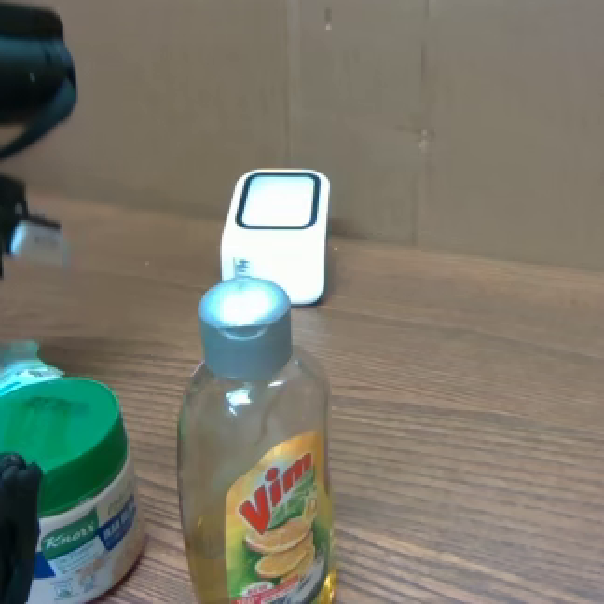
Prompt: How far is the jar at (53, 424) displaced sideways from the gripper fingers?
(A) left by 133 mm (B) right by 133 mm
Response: (A) left by 133 mm

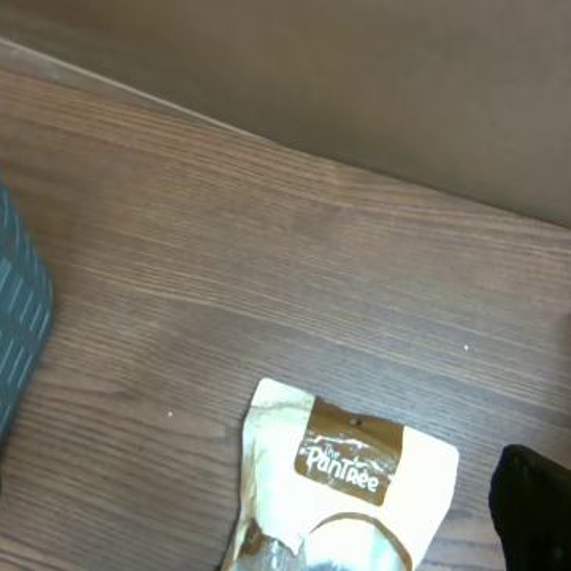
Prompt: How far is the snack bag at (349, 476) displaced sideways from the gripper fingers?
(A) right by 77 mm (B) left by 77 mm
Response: (A) right by 77 mm

